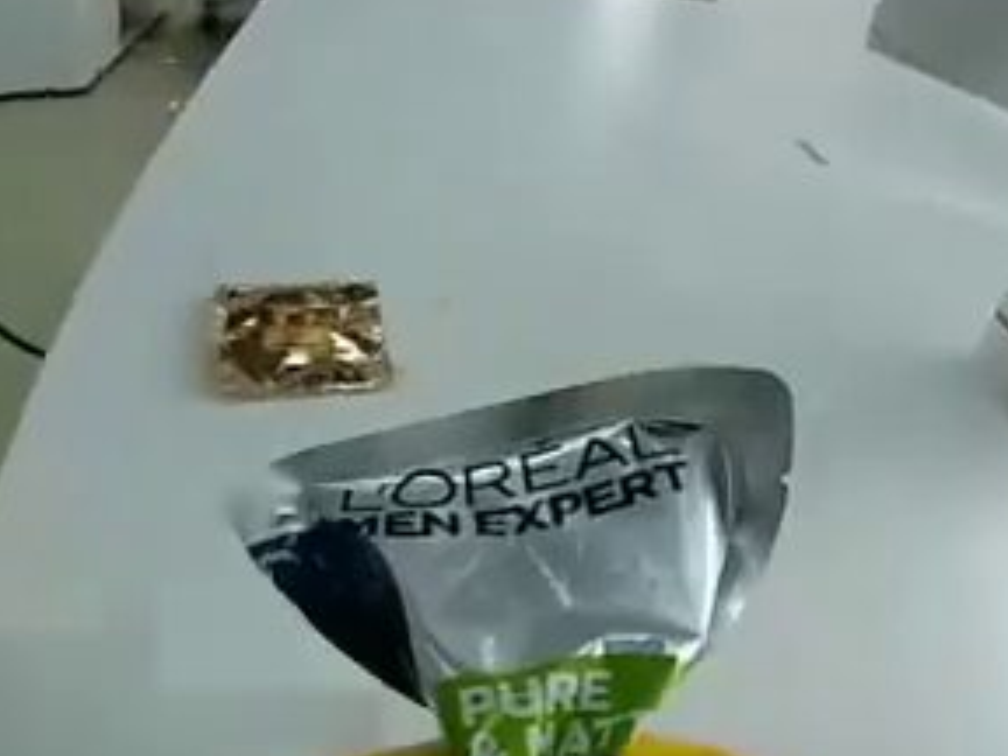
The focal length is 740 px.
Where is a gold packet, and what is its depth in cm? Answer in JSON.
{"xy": [302, 341], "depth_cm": 24.3}
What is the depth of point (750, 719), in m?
0.177
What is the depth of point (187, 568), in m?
0.174
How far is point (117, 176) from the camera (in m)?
1.629
